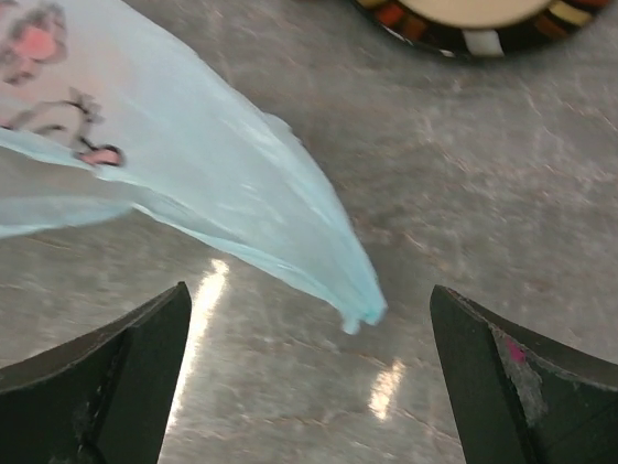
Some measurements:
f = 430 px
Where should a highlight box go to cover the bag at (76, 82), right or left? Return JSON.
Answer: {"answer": "left"}
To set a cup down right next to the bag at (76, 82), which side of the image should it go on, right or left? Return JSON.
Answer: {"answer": "left"}
